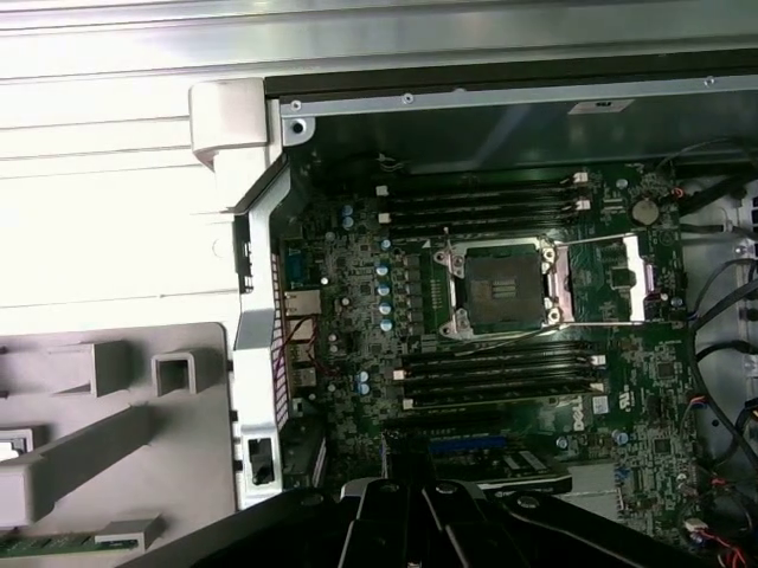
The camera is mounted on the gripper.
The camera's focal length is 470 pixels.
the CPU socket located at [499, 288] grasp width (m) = 0.068
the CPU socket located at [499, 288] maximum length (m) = 0.132
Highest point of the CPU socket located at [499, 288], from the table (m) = 0.066
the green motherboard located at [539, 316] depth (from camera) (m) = 0.356
